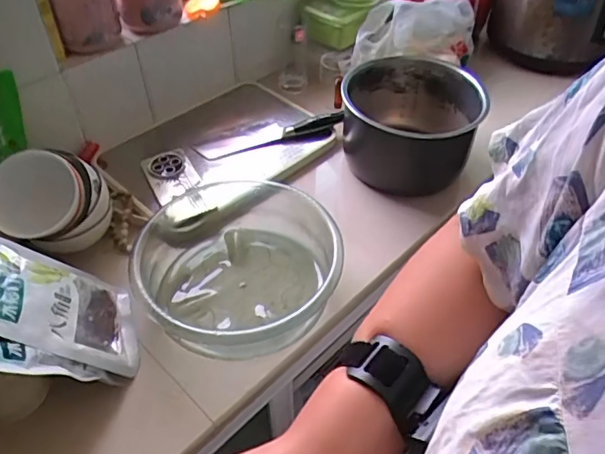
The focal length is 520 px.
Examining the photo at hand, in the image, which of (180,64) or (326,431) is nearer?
(326,431)

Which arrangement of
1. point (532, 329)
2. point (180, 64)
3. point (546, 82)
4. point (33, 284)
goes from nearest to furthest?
point (532, 329), point (33, 284), point (180, 64), point (546, 82)

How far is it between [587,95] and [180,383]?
53.7 cm

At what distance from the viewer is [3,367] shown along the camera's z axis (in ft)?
1.620

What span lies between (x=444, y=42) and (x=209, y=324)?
2.582 ft

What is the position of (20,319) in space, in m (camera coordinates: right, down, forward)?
(-0.298, 0.097, 0.547)

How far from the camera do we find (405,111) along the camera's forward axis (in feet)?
3.345

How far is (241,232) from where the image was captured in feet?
2.668

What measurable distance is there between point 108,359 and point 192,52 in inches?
25.59

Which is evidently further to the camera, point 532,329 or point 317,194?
point 317,194

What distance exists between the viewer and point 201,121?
104.8 cm

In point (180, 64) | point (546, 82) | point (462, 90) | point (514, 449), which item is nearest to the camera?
point (514, 449)

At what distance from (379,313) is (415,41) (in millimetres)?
938

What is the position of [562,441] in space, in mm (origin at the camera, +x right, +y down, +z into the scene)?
(85, 70, 170)

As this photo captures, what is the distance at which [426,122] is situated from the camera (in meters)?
1.040

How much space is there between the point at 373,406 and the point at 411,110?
0.811 m

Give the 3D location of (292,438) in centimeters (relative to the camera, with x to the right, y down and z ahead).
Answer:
(-0.5, 11.8, 29.0)

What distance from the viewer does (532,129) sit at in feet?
1.064

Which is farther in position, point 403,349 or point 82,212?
point 82,212

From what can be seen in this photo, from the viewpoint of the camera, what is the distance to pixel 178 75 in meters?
1.103

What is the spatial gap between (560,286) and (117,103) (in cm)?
87.5

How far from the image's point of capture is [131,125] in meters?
0.964

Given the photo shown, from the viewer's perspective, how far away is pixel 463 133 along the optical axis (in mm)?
787
